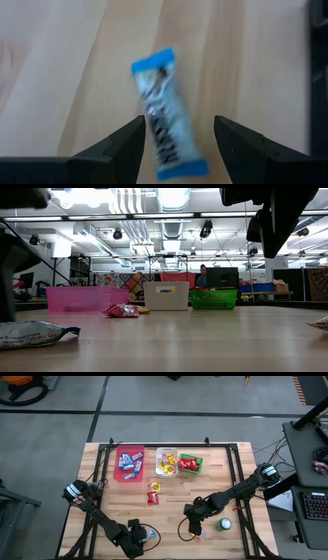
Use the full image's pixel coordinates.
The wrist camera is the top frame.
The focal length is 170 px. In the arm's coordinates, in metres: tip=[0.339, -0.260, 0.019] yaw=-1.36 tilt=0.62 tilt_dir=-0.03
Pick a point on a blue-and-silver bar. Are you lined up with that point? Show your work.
Blue-and-silver bar: pixel (166, 115)
Spot straight below the gripper: (179, 122)
Gap right in the picture ~ -0.009 m
Gap up in the picture ~ 0.005 m
Picture right, in the arm's axes = (cos(yaw), sin(yaw)) = (cos(-1.36), sin(-1.36)) = (0.209, -0.978)
Picture up, in the arm's axes = (-sin(yaw), cos(yaw)) = (0.978, 0.209)
Move = gap right * picture right + gap up * picture up = -0.009 * (0.209, -0.978) + 0.005 * (0.978, 0.209) = (0.003, 0.010) m
Target = tip + move = (0.339, -0.260) + (0.003, 0.010) = (0.342, -0.250) m
Length of the move = sqrt(0.003**2 + 0.010**2) = 0.010 m
Lined up (within 0.02 m)? 0.010 < 0.02, so yes
